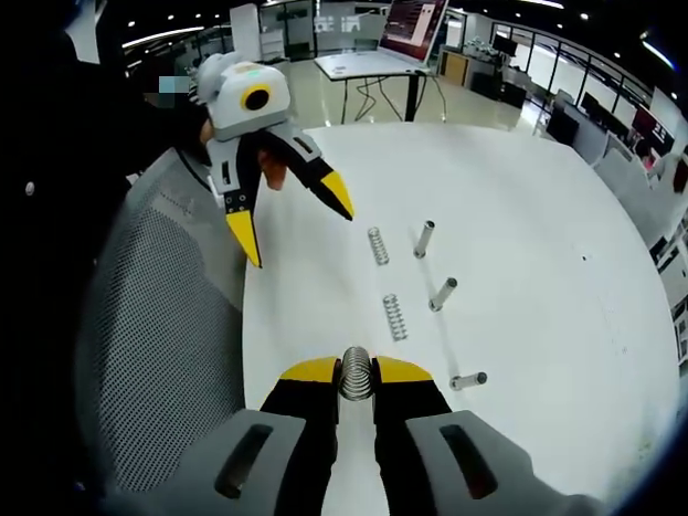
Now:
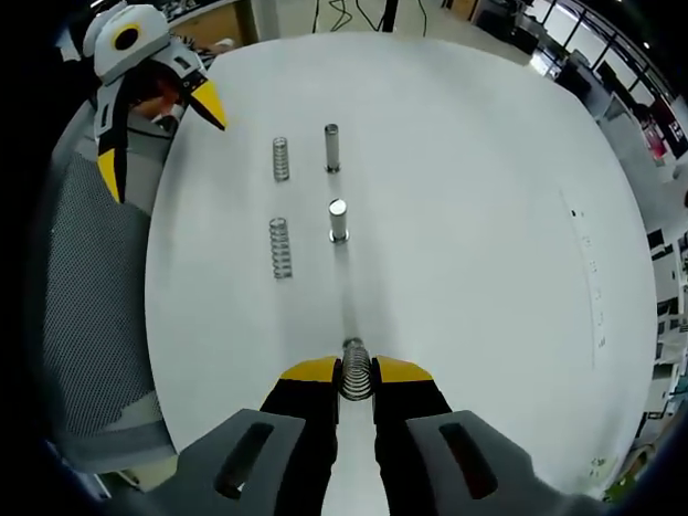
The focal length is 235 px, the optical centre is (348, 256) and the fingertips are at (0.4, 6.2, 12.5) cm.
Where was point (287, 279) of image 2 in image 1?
[402, 340]
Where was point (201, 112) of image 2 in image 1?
[325, 199]
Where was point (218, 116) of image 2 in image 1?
[347, 206]
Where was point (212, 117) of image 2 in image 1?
[340, 206]
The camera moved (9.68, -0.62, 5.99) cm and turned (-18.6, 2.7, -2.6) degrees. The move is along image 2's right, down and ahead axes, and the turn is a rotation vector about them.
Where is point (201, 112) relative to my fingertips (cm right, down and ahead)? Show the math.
Same point in image 1: (325, 199)
Lens distortion: too large to triangulate
Estimated depth ≈ 14.1 cm
Right of the camera ≈ -12.4 cm
Down from the camera ≈ -12.2 cm
From the fingertips = (right, down, depth) - fingertips = (-12.4, -12.2, 14.1) - (0.4, 6.2, 12.5) = (-12.8, -18.4, 1.6) cm
Would the fingertips close on that exact spot? no
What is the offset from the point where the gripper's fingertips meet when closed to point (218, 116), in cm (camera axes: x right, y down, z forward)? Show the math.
Same point in image 1: (347, 206)
Lens distortion: too large to triangulate
Estimated depth ≈ 14.2 cm
Right of the camera ≈ -10.5 cm
Down from the camera ≈ -11.2 cm
From the fingertips = (right, down, depth) - fingertips = (-10.5, -11.2, 14.2) - (0.4, 6.2, 12.5) = (-10.9, -17.4, 1.7) cm
Would the fingertips close on that exact spot? no
